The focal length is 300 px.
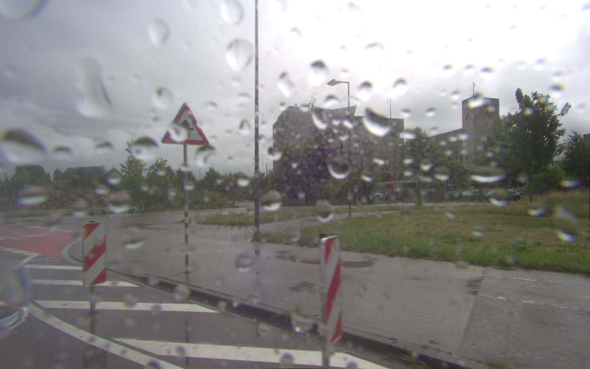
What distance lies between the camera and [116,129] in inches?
192

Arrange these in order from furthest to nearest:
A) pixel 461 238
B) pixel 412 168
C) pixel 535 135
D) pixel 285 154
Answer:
pixel 285 154
pixel 412 168
pixel 535 135
pixel 461 238

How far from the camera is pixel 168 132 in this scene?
5.26 metres

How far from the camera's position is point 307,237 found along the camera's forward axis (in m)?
8.04

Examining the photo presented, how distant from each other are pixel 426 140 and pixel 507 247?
2272cm

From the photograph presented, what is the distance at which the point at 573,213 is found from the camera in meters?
15.9

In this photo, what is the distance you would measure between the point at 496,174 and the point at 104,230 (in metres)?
35.0

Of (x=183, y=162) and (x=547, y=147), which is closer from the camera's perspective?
(x=183, y=162)

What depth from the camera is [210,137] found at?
5.83 meters

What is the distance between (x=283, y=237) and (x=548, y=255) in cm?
616

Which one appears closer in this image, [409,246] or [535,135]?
[409,246]

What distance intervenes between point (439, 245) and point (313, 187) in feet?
99.8

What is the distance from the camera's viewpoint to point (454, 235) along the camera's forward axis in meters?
9.16

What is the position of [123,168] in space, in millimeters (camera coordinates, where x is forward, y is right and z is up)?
(27743, -15830, 1881)

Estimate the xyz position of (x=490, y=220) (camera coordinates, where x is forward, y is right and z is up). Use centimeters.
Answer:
(1450, 936, -139)

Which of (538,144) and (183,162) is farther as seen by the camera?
(538,144)

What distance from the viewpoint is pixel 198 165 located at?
5.89m

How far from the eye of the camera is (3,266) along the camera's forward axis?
6279 millimetres

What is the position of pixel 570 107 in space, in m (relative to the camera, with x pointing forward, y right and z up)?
(16.25, 14.82, 4.25)

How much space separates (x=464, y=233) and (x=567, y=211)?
36.8ft

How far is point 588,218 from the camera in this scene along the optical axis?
15173 mm

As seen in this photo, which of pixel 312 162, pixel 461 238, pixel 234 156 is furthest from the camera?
pixel 312 162

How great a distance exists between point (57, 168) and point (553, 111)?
21494mm
